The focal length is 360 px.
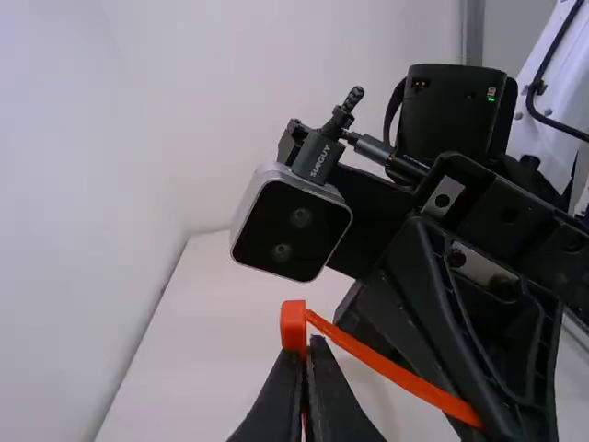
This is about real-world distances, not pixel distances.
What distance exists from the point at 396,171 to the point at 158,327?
63.5cm

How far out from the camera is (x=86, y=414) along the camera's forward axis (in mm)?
504

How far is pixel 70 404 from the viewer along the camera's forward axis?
1.567ft

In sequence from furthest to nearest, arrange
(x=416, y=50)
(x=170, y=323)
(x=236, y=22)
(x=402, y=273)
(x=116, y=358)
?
(x=416, y=50), (x=236, y=22), (x=170, y=323), (x=116, y=358), (x=402, y=273)

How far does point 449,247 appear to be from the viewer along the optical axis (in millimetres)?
131

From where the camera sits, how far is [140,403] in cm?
52.9

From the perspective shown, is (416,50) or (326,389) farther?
(416,50)

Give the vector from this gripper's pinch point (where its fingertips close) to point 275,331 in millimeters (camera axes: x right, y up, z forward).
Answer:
(-47, -149, 523)

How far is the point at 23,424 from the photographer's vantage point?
408 mm

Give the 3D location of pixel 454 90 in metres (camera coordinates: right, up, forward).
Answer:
(0.083, 0.074, 0.196)

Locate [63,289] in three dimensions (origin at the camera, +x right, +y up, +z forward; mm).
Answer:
(-340, -92, 506)

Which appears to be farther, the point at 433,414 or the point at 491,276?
the point at 433,414

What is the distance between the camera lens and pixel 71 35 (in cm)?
63.7

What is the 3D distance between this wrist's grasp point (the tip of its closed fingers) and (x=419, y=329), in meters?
0.041

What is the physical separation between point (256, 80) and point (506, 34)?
0.564 metres

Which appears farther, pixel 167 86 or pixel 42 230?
pixel 167 86

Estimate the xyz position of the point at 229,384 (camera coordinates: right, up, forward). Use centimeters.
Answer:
(-10.9, -23.9, 53.4)

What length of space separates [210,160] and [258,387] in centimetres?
58.2

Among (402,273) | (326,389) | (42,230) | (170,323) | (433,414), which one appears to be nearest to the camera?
(326,389)

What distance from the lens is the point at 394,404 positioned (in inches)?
17.74

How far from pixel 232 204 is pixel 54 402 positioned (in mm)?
602

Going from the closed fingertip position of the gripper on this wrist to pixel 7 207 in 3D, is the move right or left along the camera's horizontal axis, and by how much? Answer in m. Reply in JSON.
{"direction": "left", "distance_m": 0.367}

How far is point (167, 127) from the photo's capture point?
85.7cm

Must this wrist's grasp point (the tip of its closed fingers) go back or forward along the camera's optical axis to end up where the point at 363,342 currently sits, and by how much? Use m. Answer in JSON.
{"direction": "forward", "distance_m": 0.067}

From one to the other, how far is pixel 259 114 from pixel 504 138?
0.718 metres

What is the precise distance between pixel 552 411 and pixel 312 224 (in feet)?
0.315

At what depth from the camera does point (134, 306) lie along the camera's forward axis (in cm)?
68.0
